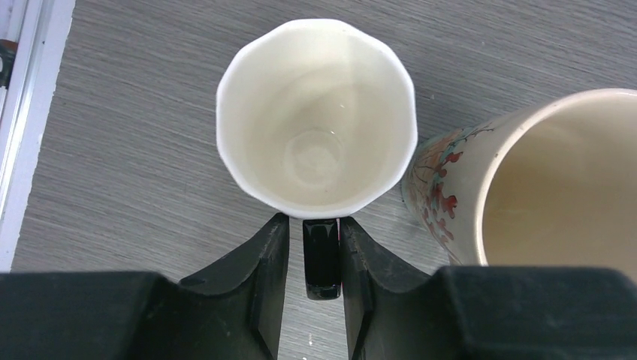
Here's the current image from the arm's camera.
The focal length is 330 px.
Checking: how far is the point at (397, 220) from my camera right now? about 252 mm
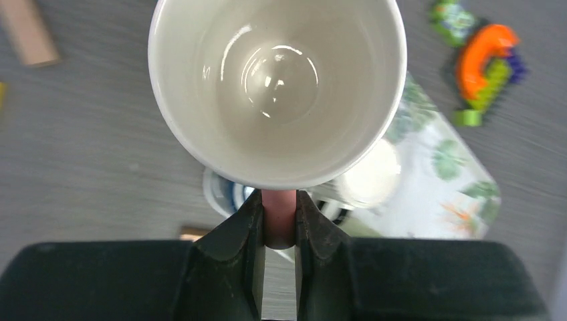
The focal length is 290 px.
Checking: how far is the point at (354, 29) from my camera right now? about 106 mm
